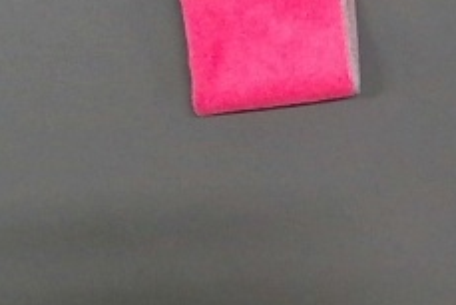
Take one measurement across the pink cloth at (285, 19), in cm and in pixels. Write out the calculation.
True size ≈ 12.1 cm
Edges: (185, 32), (353, 11)
Size in the image = √((353 - 185)² + (32 - 11)²) = 169 px
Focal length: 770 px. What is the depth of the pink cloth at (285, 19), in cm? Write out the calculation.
Depth = focal length × true size / size in the image = 770 × 12.1 / 169 = 55.1 cm
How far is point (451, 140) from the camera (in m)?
0.573
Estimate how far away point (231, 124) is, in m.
0.580
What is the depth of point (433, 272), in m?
0.589
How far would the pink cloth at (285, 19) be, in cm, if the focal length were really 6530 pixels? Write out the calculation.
Depth = focal length × true size / size in the image = 6530 × 12.1 / 169 = 467.5 cm
